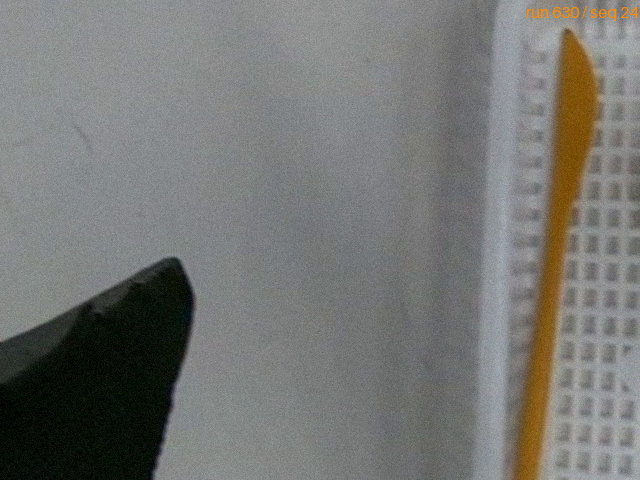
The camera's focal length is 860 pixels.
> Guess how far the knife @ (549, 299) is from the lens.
29.8cm
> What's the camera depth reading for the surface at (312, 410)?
32.9cm
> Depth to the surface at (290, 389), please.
33.1cm
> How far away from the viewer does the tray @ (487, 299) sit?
27.1cm
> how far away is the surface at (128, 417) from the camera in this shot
12.8cm
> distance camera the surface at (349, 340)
32.5cm
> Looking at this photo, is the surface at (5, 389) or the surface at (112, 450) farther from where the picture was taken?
the surface at (112, 450)
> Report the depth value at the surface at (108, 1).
35.2cm
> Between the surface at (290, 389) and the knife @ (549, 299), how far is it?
10.3cm
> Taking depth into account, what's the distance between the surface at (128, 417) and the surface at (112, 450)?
0.6cm
